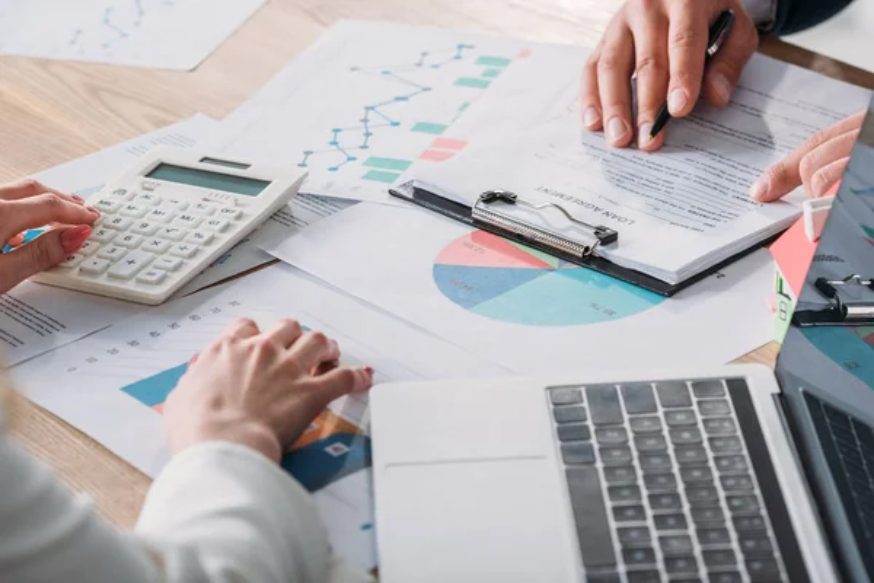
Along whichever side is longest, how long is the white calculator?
179 mm
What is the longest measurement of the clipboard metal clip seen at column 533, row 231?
92 mm
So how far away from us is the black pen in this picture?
1166 mm
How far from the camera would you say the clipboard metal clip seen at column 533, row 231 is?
1030 mm
